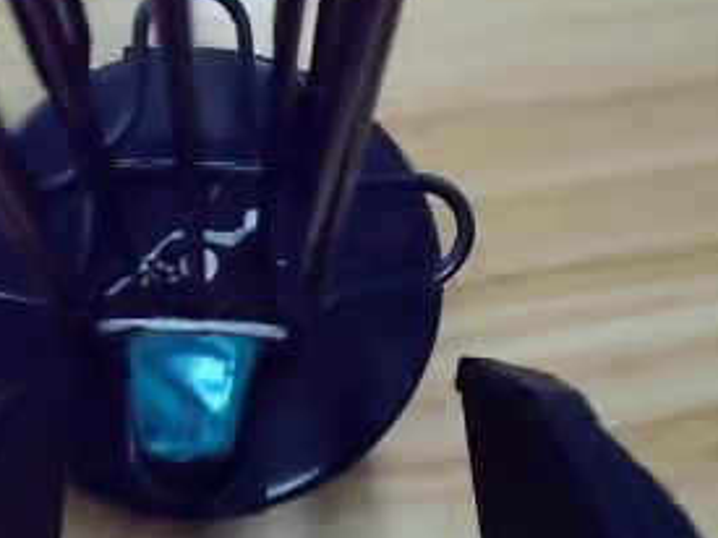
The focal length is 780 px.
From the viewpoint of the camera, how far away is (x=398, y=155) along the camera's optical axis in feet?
0.641

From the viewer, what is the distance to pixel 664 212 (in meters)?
0.208

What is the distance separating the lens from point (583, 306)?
7.70 inches

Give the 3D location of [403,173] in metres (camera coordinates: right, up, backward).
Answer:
(0.009, 0.020, -0.176)

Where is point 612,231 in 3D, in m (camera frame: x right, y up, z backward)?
(0.061, 0.008, -0.204)

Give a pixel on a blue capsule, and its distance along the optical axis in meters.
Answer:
(186, 393), 0.138 meters

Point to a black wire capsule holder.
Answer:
(186, 312)

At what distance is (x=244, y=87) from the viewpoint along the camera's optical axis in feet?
0.627

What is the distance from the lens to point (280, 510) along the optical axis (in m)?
0.166

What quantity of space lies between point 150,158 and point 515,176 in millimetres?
89

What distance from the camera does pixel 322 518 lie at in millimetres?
167

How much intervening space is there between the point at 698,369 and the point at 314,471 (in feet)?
0.318

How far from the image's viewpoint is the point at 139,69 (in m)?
0.184

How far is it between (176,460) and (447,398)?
0.069 m

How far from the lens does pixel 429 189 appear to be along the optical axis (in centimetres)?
16.9

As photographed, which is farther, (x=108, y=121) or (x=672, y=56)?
(x=672, y=56)

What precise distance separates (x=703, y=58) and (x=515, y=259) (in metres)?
0.077
